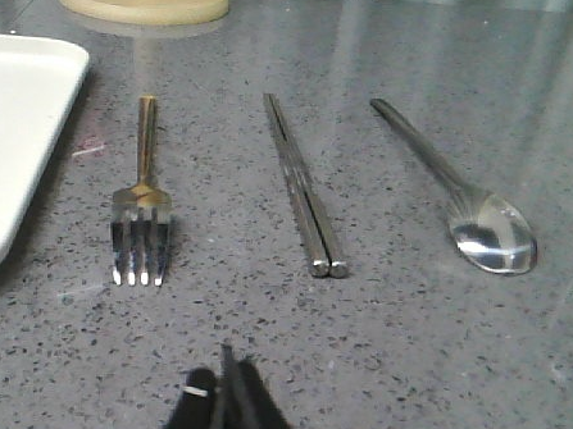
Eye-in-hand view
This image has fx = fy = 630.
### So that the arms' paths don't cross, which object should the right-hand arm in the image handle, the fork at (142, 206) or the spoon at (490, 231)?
the spoon

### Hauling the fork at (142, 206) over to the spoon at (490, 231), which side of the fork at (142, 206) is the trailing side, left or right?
left

